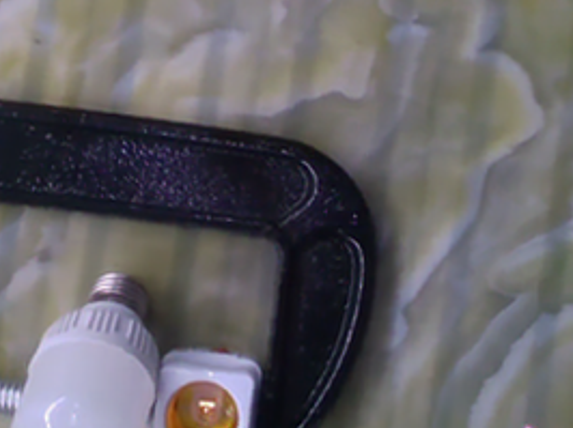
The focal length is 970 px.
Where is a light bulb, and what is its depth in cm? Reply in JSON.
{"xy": [91, 371], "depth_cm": 35.7}
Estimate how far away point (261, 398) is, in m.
0.404
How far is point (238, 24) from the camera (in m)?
0.438
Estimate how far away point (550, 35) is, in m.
0.432
